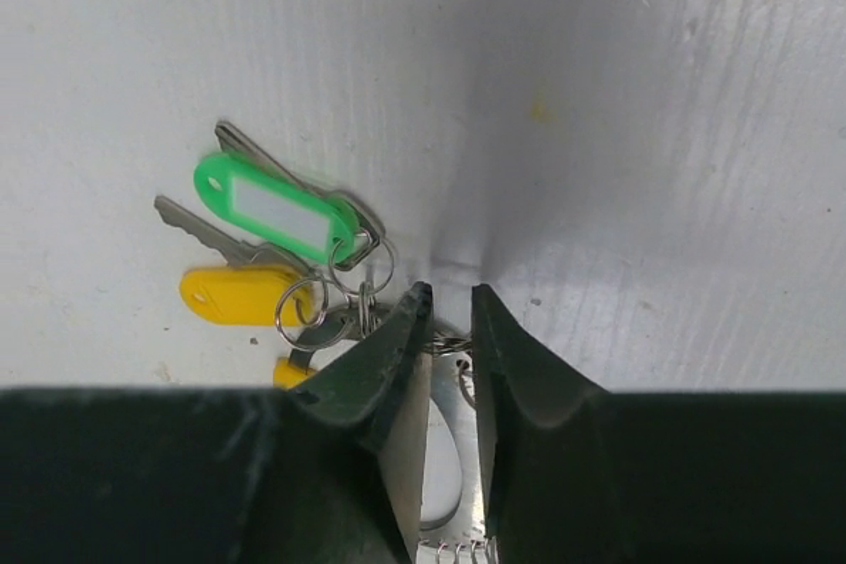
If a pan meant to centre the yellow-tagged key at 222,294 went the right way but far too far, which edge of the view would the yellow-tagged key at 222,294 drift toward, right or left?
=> right
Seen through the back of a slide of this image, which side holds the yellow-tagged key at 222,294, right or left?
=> right
